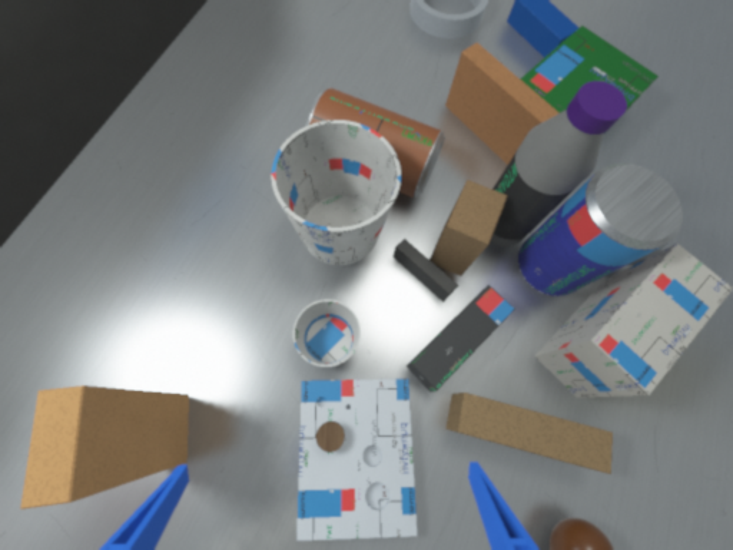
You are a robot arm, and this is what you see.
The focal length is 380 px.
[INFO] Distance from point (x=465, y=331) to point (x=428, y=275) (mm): 57
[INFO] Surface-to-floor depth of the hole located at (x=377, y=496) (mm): 7
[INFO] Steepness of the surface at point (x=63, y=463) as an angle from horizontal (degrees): 0
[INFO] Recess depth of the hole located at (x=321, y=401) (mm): 5
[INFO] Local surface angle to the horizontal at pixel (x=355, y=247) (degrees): 84
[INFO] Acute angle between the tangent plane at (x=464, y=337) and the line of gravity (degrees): 90
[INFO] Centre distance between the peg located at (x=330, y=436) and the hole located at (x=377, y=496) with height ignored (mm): 56
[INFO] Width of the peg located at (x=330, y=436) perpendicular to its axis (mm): 22
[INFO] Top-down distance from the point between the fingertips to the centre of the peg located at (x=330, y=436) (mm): 10
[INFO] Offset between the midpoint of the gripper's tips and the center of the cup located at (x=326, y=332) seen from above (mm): 77
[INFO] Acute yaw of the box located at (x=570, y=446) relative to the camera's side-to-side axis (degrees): 15
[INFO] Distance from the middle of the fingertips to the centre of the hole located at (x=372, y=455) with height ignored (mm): 29
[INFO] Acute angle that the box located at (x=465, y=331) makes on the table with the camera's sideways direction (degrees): 43
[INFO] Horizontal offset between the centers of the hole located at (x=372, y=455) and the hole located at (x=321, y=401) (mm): 57
